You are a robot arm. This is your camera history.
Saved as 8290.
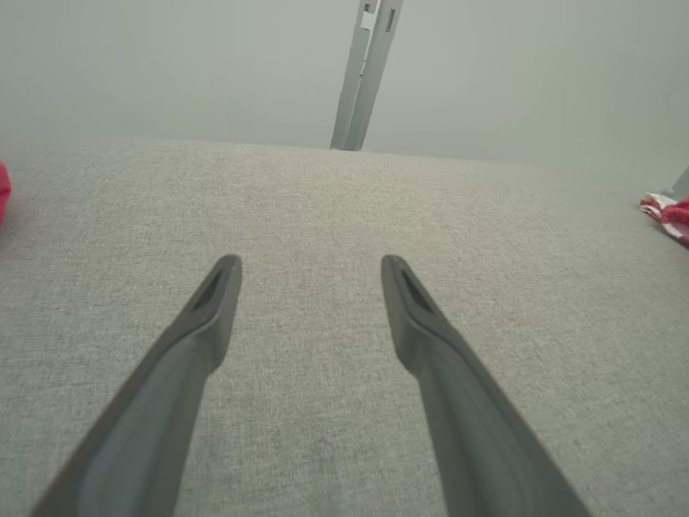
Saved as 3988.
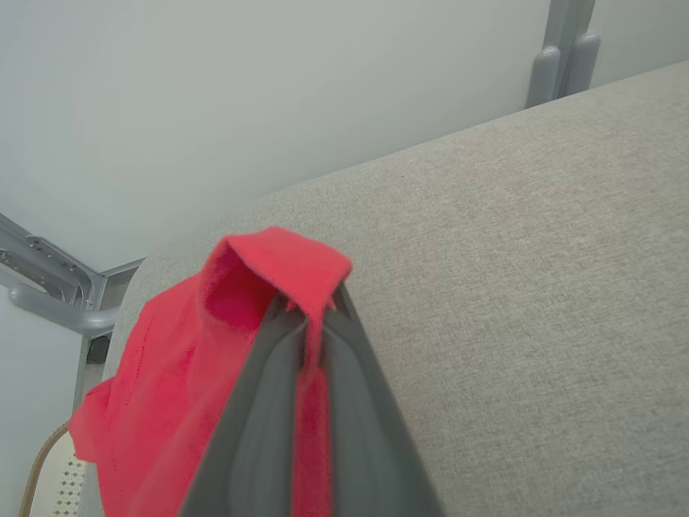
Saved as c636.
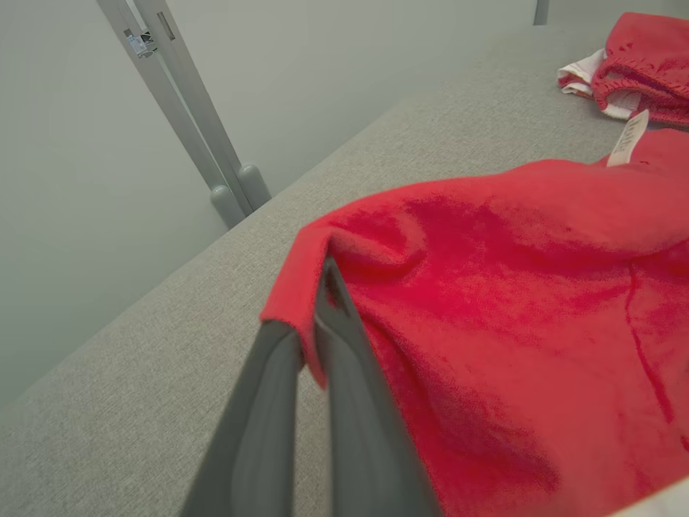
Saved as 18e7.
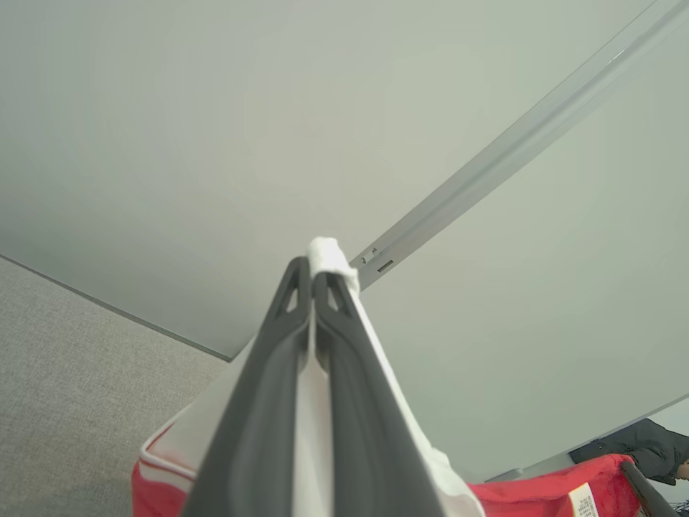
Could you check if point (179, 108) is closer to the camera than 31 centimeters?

no

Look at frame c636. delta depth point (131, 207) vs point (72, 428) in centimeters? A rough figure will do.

It's 28 centimeters farther away.

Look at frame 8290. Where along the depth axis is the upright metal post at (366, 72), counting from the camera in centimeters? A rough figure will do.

It's about 67 centimeters away.

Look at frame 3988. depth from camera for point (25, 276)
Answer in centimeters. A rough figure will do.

Roughly 56 centimeters from the viewpoint.

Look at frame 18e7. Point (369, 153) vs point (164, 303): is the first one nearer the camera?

yes

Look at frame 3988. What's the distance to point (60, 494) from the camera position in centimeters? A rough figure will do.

The camera is 46 centimeters from point (60, 494).

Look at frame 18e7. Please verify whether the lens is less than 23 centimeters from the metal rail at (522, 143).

no

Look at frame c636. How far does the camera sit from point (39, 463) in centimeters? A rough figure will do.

It's roughly 21 centimeters from the lens.

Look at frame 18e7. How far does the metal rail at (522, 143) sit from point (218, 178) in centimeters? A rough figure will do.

Around 48 centimeters.

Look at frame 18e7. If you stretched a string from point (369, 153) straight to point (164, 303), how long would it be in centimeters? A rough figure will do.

Around 48 centimeters, point to point.

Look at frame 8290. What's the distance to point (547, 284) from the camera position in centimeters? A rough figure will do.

The depth is 28 centimeters.

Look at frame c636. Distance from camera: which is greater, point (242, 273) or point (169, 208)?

point (169, 208)

